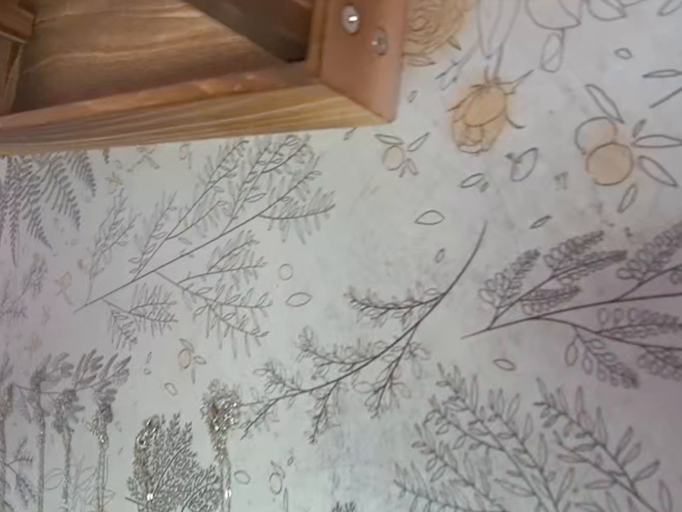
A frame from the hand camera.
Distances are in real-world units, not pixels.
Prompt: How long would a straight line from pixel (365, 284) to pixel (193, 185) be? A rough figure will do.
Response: 101mm

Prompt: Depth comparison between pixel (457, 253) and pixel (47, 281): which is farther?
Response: Pixel (47, 281)

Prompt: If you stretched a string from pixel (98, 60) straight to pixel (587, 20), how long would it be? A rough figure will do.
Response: 254mm

